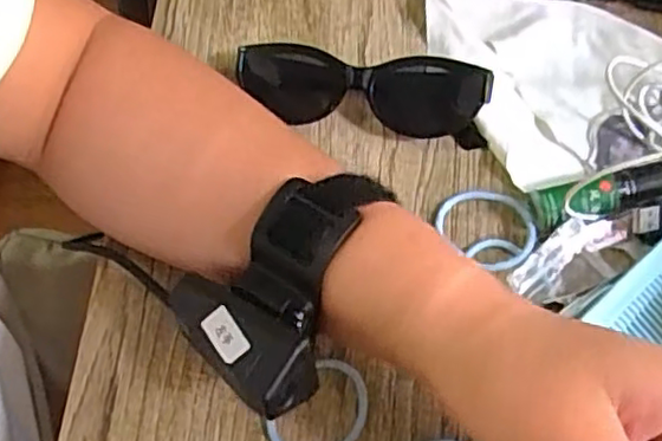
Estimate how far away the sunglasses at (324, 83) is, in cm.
39.7
